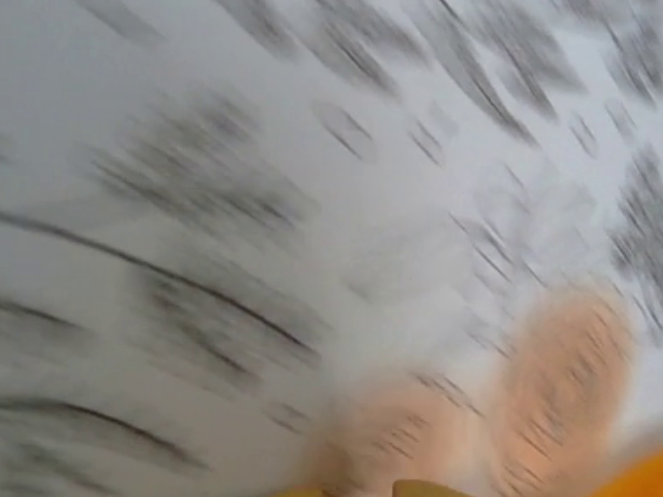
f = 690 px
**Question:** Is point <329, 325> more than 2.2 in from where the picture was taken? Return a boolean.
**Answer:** true

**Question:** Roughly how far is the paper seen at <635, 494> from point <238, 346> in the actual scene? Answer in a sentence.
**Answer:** My estimate is 3.9 in.

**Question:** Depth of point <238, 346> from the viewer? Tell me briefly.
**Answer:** 3.2 in.

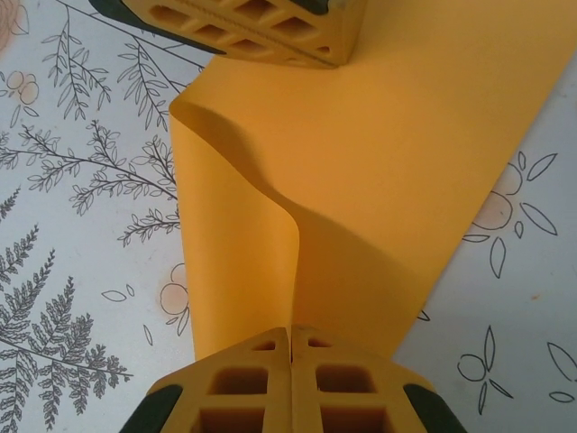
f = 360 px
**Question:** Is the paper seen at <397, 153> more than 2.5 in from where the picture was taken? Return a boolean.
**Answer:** true

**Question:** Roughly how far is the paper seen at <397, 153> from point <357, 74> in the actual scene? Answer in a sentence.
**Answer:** My estimate is 1.1 in.

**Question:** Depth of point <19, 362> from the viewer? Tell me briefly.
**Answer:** 4.7 in.

